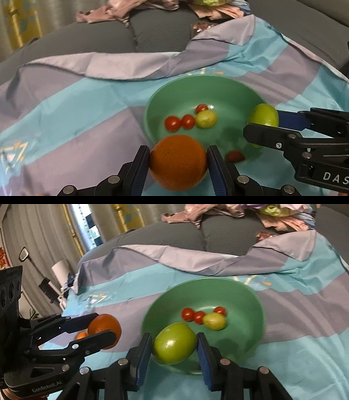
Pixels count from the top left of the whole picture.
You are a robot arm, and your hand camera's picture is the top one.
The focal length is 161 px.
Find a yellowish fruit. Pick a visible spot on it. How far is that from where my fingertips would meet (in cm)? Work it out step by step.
Where the fingertips would meet: at (179, 149), depth ≈ 13.1 cm
Yellowish fruit: at (207, 119), depth ≈ 29.4 cm
Ahead = object depth − fingertip depth = 29.4 − 13.1 = 16.3 cm
Right of the fingertips ≈ 5.0 cm
Down from the fingertips ≈ -1.4 cm
Total distance = √(ahead² + right² + down²) = √(16.3² + 5.0² + (-1.4)²) = 17.1 cm
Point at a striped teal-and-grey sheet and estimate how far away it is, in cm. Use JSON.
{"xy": [76, 111], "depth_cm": 35.6}
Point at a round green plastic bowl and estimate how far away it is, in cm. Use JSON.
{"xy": [154, 101], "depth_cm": 27.2}
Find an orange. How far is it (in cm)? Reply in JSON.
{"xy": [178, 162], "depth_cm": 10.3}
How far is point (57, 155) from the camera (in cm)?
23.8
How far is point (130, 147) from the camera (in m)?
0.26
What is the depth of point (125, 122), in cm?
29.3
